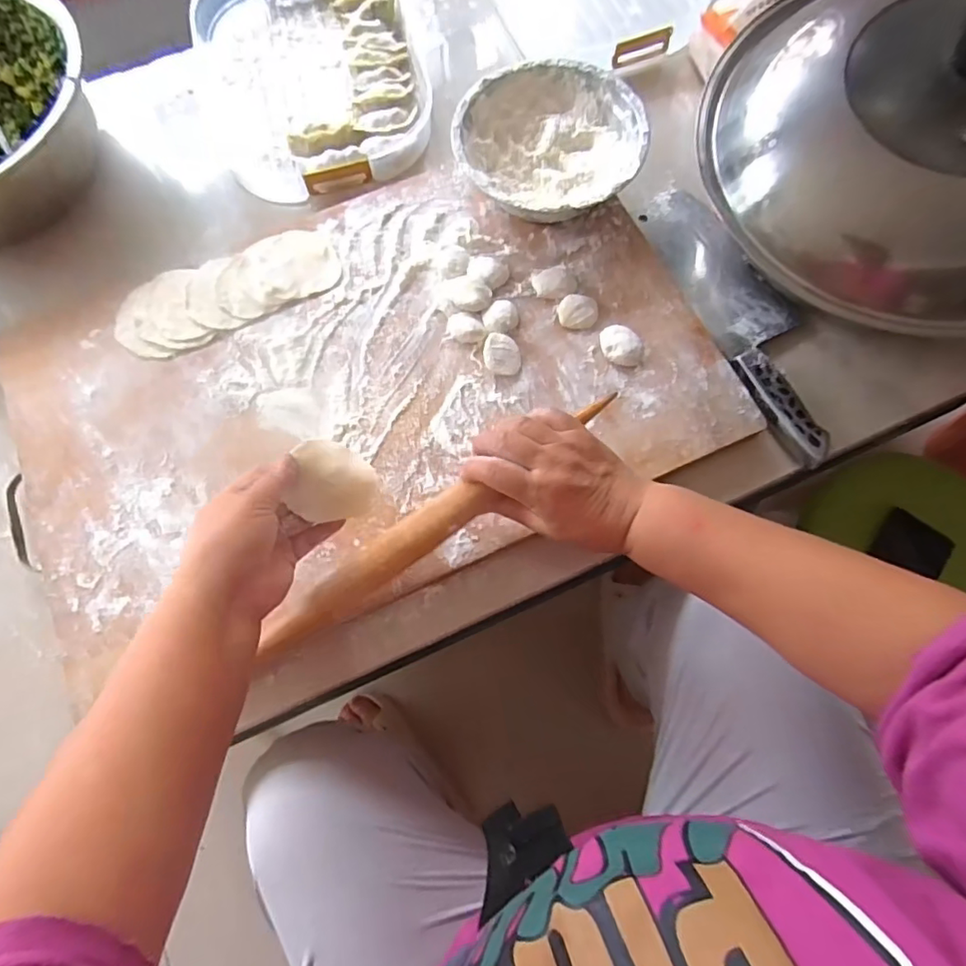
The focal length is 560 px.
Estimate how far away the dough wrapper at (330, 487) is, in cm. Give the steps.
Endpoints: (284, 494), (377, 494)
Actual size ~ 6.6 cm
Size in pixels = 377 - 284 = 93 px
Depth = focal length * actual size / size in pixels = 560 * 6.6 / 93 = 39.7 cm
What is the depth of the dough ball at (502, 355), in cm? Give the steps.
Endpoints: (502, 333), (502, 377)
Actual size ~ 3.7 cm
Size in pixels = 377 - 333 = 44 px
Depth = focal length * actual size / size in pixels = 560 * 3.7 / 44 = 47.1 cm
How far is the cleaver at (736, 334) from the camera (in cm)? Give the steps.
Endpoints: (662, 192), (828, 450)
Actual size ~ 27.2 cm
Size in pixels = sqrt((828 - 662)**2 + (450 - 192)**2) = 307 px
Depth = focal length * actual size / size in pixels = 560 * 27.2 / 307 = 49.6 cm
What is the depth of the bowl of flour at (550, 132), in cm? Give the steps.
Endpoints: (451, 142), (650, 142)
Actual size ~ 17.9 cm
Size in pixels = 650 - 451 = 199 px
Depth = focal length * actual size / size in pixels = 560 * 17.9 / 199 = 50.4 cm
